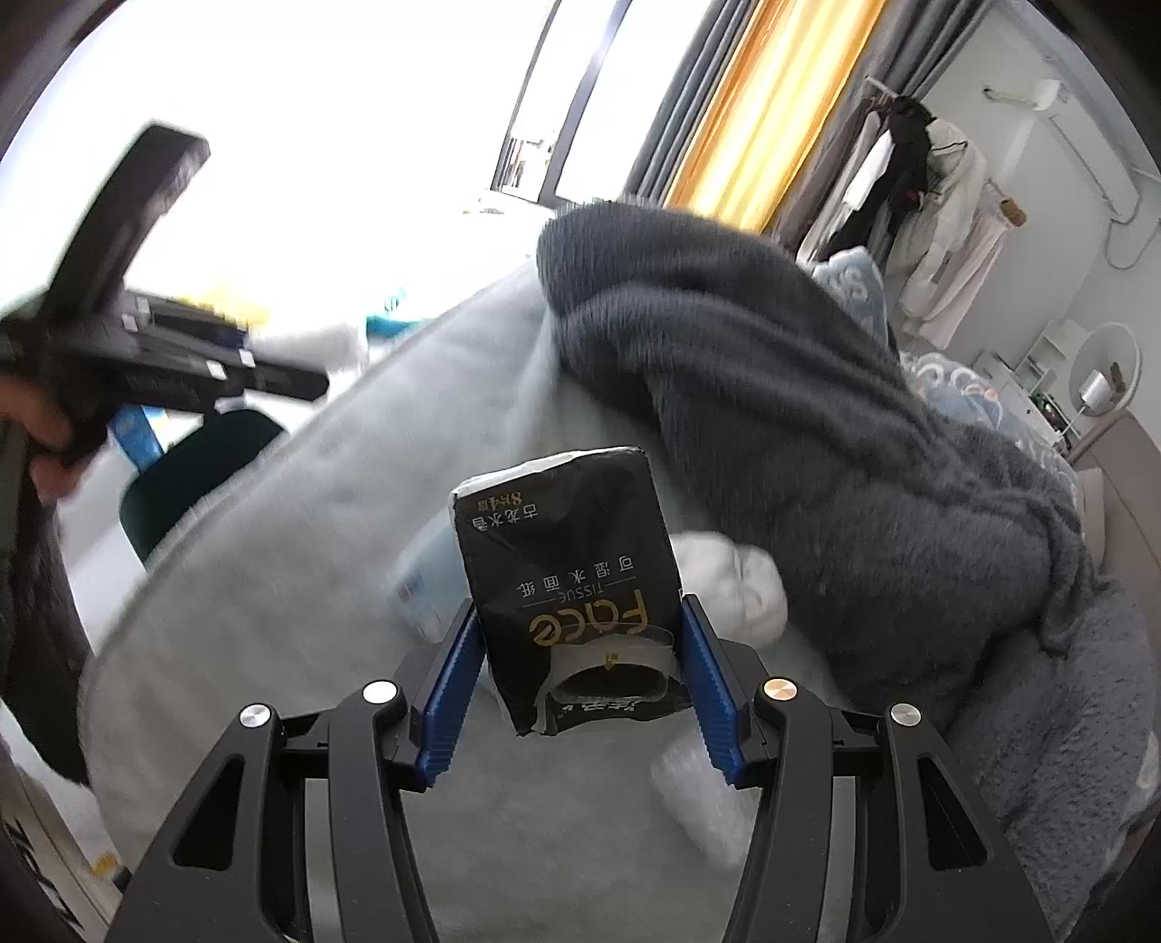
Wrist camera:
The black tissue pack has a depth from the camera of 108 mm.
The black tissue pack measures 51 mm across.
